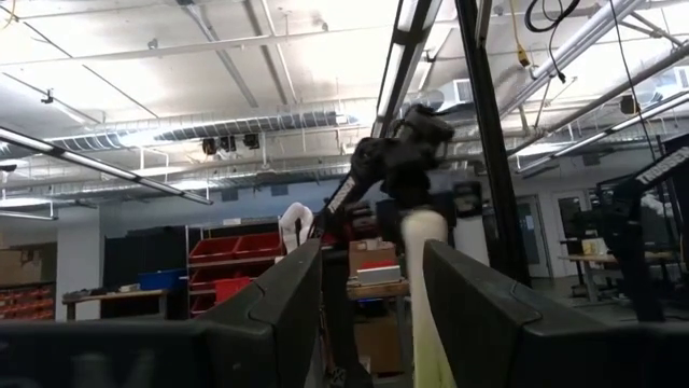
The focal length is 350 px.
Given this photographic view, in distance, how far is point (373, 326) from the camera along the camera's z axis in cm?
238.5

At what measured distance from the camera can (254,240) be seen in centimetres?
397.6

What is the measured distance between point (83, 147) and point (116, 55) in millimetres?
1743

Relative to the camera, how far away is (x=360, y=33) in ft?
10.23

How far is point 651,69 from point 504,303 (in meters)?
4.85

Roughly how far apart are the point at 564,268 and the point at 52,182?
7.26 metres

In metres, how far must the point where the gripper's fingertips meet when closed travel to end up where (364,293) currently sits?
2.25

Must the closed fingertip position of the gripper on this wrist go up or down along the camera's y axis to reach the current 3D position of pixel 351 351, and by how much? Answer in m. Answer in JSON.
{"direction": "down", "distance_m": 0.290}

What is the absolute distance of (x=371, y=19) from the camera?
2.93m

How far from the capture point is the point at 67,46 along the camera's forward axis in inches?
113.46

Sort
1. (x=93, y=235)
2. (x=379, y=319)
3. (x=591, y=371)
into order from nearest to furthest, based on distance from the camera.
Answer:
(x=591, y=371), (x=379, y=319), (x=93, y=235)

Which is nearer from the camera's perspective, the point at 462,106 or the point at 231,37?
the point at 231,37

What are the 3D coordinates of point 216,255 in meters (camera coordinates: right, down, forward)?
(-1.455, 0.658, 3.897)

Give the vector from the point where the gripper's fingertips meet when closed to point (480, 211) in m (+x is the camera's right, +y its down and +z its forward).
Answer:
(0.174, 0.001, 0.370)

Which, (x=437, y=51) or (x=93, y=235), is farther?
(x=93, y=235)

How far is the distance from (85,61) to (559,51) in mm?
4328

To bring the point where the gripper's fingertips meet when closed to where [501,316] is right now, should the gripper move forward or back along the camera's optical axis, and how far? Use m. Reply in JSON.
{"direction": "back", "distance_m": 0.046}

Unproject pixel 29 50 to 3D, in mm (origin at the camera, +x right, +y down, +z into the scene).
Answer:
(-2630, -1218, 2865)

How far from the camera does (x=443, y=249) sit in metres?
0.10

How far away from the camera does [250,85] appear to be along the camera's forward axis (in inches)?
144.67

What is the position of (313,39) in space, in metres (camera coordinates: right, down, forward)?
(-0.296, -1.418, 3.124)

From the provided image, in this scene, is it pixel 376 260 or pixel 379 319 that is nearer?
pixel 379 319

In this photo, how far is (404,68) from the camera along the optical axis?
2.78 m

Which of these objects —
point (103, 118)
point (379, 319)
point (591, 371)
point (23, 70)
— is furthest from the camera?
point (103, 118)

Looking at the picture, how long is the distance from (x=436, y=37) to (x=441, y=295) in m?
3.78

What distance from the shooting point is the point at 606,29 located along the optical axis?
2.92 metres

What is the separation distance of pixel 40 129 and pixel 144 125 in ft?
3.92
